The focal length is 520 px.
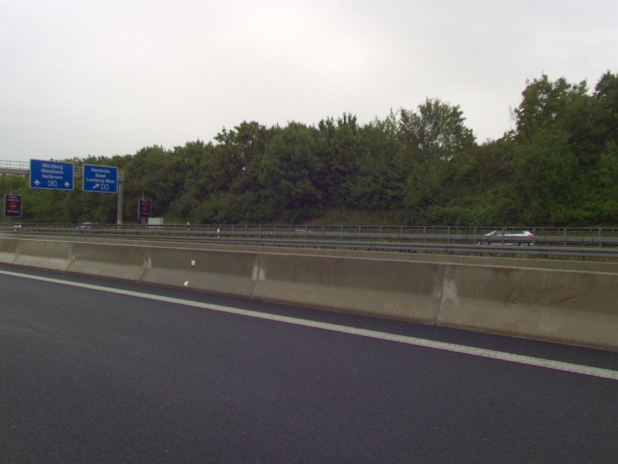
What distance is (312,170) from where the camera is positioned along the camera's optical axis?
55346mm

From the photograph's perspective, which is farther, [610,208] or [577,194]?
[577,194]

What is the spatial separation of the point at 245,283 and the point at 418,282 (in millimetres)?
3440

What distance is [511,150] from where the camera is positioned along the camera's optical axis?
147ft

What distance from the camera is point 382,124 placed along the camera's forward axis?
5461 cm

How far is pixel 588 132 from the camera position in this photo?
45.3 m

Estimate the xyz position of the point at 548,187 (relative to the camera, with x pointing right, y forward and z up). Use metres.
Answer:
(18.44, 40.67, 3.39)

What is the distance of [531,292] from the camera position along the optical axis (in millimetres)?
6417

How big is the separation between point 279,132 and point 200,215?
561 inches

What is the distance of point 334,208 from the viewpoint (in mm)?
56890

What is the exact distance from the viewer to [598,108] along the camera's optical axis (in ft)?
134

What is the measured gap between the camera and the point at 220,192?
69.5m

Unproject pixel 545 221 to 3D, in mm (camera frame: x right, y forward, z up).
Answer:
(18222, 40989, 836)

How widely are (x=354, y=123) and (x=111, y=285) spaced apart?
50476 mm

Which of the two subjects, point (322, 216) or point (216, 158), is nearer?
point (322, 216)

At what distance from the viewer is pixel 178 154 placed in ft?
249

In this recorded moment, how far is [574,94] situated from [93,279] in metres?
42.8

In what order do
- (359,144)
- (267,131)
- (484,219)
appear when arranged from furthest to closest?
(267,131) > (359,144) > (484,219)

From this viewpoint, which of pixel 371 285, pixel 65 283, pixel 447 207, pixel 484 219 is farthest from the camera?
pixel 447 207

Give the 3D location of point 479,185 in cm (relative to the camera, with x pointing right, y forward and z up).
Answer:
(1514, 4696, 410)

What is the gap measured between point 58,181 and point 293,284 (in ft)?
215

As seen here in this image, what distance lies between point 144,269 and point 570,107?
40570mm
